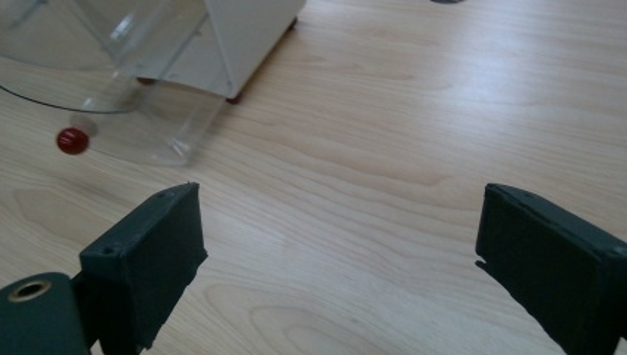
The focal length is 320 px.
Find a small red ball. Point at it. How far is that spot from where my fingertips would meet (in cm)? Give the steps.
Where the fingertips would meet: pixel (338, 196), depth: about 11.2 cm
Small red ball: pixel (73, 139), depth: about 19.6 cm
Ahead = object depth - fingertip depth = 19.6 - 11.2 = 8.4 cm
Right of the fingertips: about -15.6 cm
Down from the fingertips: about -2.9 cm
Straight-line distance = sqrt(ahead^2 + right^2 + down^2) = sqrt(8.4^2 + (-15.6)^2 + (-2.9)^2) = 18.0 cm
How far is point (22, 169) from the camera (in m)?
0.247
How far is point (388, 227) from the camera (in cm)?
19.4
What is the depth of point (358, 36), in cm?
31.9
